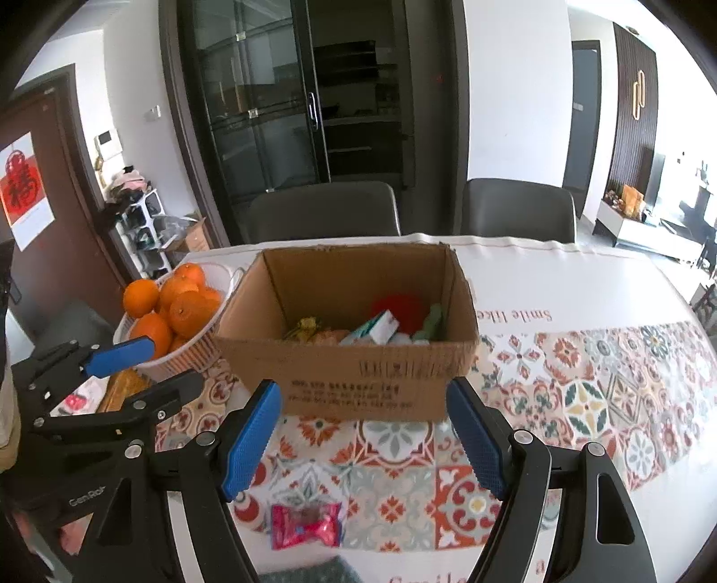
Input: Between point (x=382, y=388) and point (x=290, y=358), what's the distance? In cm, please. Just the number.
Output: 9
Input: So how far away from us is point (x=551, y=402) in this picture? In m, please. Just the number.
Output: 0.29
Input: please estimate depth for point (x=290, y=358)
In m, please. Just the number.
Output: 0.22
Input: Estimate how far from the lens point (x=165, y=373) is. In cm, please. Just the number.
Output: 33
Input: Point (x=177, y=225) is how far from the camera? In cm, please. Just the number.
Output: 131
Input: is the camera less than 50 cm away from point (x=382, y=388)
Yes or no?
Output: Yes.
